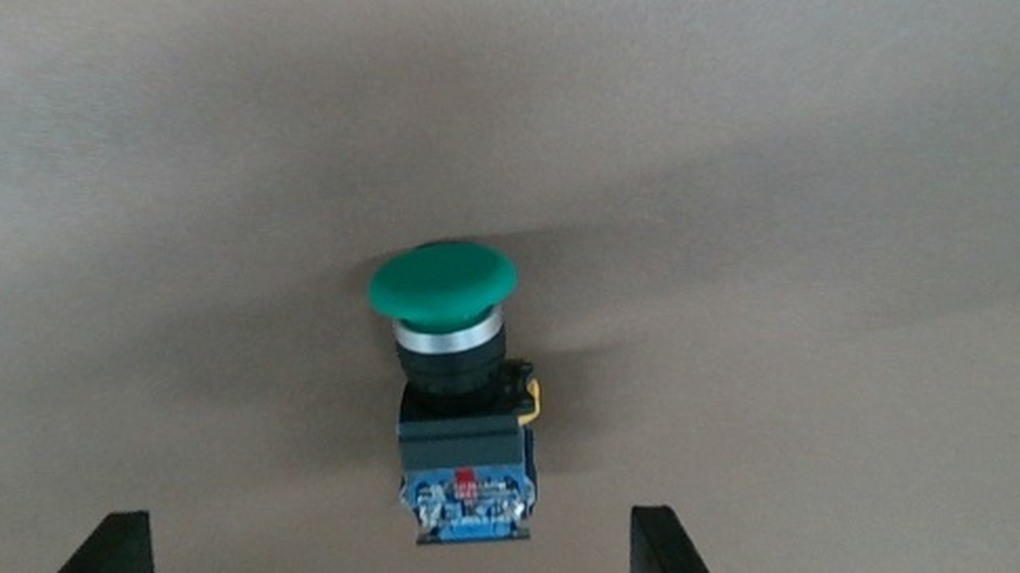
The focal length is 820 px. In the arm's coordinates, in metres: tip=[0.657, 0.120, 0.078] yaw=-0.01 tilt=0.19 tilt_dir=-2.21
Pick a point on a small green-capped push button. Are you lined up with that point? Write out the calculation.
Small green-capped push button: at (443, 286)
Where the gripper would land: (427, 392)
Error right in the image ≈ 0.005 m
Error up in the image ≈ 0.029 m
Image right, in the arm's axes = (cos(yaw), sin(yaw)) = (cos(-0.01), sin(-0.01)) = (1.000, -0.010)
Image up, in the arm's axes = (-sin(yaw), cos(yaw)) = (0.010, 1.000)
Move = error right * image right + error up * image up = 0.005 * (1.000, -0.010) + 0.029 * (0.010, 1.000) = (0.005, 0.029) m
New position = tip + move = (0.657, 0.120) + (0.005, 0.029) = (0.662, 0.149) m
Distance to move = sqrt(0.005^2 + 0.029^2) = 0.029 m
Lined up (within 0.02 m)? 0.029 >= 0.02, so no
